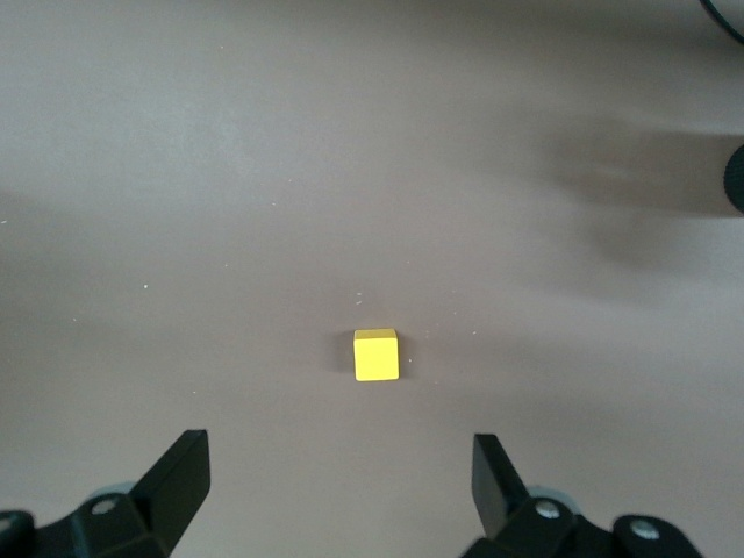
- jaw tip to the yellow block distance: 35.6 centimetres.
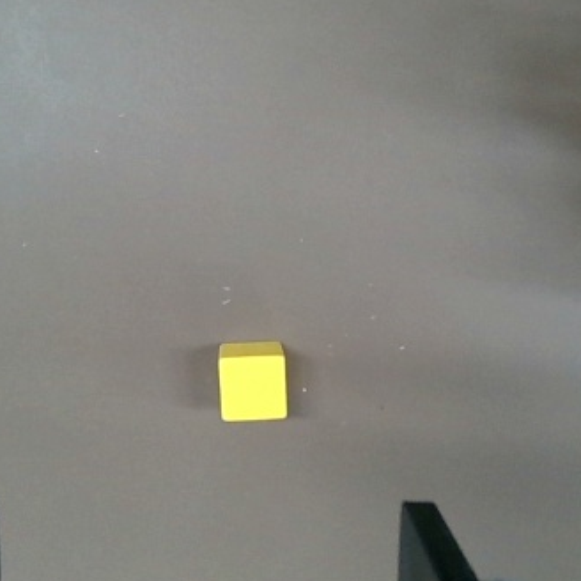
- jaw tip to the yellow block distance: 35.5 centimetres.
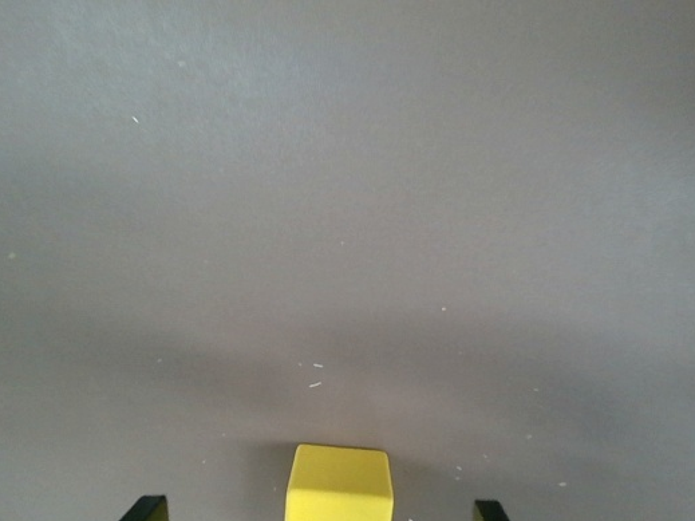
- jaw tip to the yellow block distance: 8.7 centimetres.
